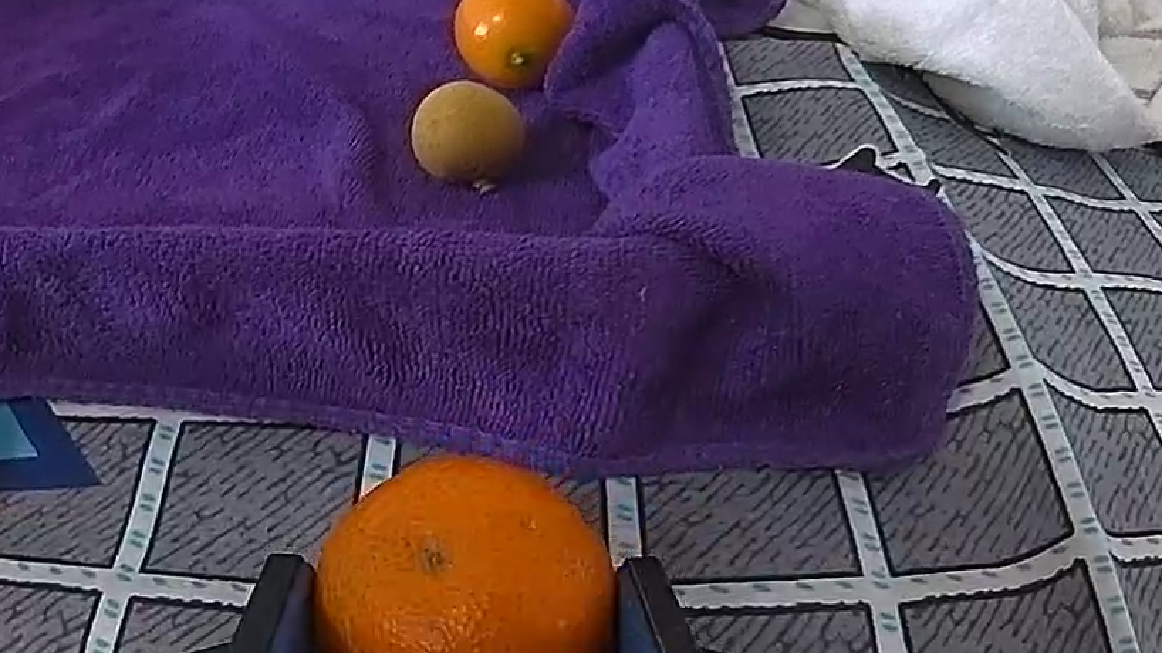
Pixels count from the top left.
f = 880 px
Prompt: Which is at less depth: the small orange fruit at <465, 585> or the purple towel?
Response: The small orange fruit.

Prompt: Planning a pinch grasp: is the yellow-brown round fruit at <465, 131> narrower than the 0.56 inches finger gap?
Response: Nope.

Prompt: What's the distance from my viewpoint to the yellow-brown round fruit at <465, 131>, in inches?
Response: 8 inches.

